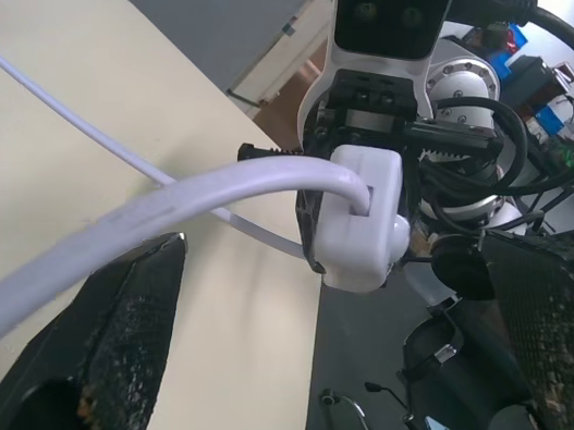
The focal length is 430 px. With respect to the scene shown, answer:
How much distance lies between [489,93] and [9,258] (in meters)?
0.32

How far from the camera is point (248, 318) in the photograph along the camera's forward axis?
300mm

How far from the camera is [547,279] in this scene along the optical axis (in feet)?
0.25

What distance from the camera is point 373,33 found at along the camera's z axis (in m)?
0.16

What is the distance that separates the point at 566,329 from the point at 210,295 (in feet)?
0.79

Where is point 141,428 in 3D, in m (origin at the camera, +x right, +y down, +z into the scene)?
(-0.024, 0.035, 0.071)

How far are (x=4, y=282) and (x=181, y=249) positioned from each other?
0.04 metres

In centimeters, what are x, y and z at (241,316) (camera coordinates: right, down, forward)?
(-3.1, 6.9, 29.6)

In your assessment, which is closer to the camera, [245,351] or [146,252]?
[146,252]

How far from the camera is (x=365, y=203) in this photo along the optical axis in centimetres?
8.9

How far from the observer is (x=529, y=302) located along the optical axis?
0.08 meters

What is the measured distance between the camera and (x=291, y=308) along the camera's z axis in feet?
1.14

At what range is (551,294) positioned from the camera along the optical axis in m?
0.07

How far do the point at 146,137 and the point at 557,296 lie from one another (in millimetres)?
361

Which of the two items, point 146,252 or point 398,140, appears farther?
point 398,140

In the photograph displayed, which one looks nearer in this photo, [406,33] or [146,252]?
[146,252]

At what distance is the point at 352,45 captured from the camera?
16.6 centimetres

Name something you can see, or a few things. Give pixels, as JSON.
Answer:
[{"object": "thin white cord", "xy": [115, 232]}]
